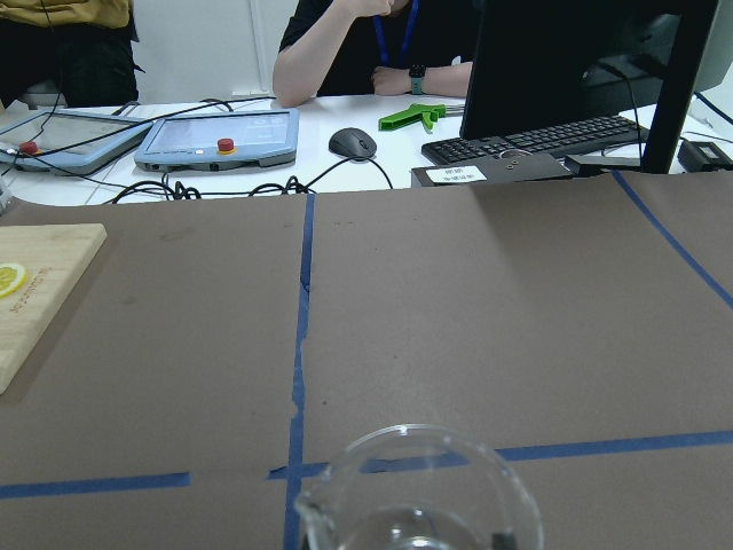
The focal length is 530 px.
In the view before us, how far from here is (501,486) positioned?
1.113 ft

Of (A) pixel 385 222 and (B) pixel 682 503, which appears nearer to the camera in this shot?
(B) pixel 682 503

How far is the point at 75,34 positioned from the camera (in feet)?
4.671

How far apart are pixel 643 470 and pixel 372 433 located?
0.186m

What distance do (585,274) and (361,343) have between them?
24.6cm

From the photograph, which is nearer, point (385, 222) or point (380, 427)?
point (380, 427)

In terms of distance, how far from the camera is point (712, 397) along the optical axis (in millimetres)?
409

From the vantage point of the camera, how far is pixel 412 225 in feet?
2.026

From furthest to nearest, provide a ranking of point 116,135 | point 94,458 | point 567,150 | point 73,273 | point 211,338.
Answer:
1. point 116,135
2. point 567,150
3. point 73,273
4. point 211,338
5. point 94,458

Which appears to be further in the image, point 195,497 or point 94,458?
point 94,458

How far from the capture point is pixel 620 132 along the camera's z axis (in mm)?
1024

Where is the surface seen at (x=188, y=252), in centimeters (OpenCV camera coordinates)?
(-19.7, -2.3, 58.2)

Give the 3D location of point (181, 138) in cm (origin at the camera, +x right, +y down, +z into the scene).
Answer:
(-36.1, -26.2, 102.7)

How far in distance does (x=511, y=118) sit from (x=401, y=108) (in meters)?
0.537

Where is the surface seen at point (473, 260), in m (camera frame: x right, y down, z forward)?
(0.112, -0.013, 0.559)

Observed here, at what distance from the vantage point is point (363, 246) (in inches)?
22.95

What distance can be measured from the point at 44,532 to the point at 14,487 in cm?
4.8

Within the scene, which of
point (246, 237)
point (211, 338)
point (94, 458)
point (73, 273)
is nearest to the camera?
point (94, 458)

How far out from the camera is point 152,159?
963 mm

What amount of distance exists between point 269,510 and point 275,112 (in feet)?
3.044

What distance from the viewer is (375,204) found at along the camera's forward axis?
65.8 cm

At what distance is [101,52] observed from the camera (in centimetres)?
140.1

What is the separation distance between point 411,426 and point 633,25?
63.3 cm
